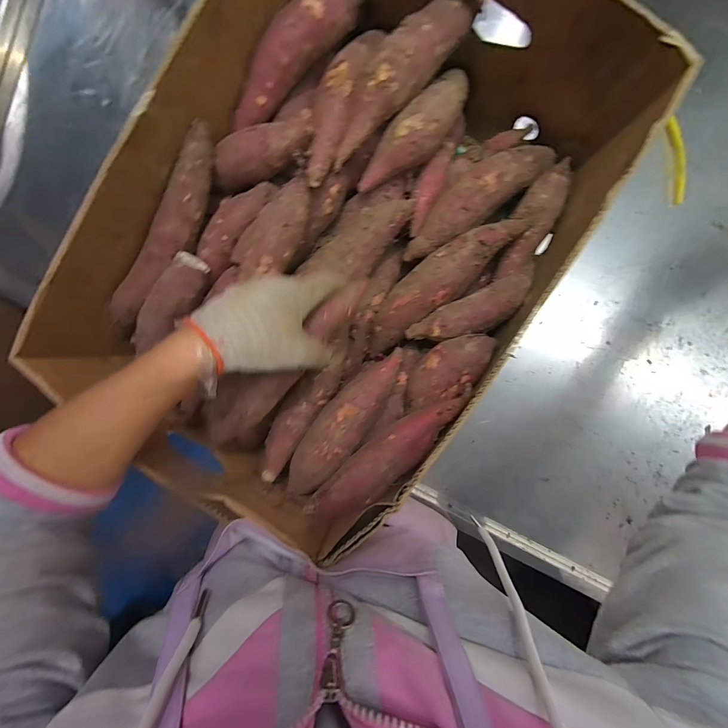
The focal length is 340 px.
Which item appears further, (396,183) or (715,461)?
(396,183)

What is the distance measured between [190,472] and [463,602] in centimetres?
26.6

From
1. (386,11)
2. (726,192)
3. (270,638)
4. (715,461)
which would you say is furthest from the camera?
(726,192)

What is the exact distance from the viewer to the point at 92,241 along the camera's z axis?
0.316 meters

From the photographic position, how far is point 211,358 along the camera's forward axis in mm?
243

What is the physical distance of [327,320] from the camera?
0.319 meters

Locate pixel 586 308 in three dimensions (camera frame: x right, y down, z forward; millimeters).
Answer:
(306, -77, 469)

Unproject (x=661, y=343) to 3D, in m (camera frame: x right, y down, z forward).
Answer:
(0.406, -0.027, 0.466)

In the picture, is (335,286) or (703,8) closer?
(335,286)

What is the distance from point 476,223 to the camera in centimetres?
38.5

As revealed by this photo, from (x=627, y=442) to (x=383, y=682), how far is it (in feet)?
1.570

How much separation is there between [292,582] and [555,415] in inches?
16.69

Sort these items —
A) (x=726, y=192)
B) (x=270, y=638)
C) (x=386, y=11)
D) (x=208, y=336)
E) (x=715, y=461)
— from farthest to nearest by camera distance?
(x=726, y=192) → (x=386, y=11) → (x=715, y=461) → (x=208, y=336) → (x=270, y=638)

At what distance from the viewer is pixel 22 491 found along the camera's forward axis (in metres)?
0.236

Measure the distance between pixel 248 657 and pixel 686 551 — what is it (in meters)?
0.313

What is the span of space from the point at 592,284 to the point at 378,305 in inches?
11.96

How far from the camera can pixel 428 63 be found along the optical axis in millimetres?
331

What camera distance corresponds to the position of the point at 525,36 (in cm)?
32.6

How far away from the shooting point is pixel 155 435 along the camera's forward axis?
35.0 cm

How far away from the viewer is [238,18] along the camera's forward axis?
0.309 meters

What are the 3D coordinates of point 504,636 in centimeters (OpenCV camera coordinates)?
(8.8, 17.0, 21.3)

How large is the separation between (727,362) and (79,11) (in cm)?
99.8

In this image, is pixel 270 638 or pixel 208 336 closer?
pixel 270 638
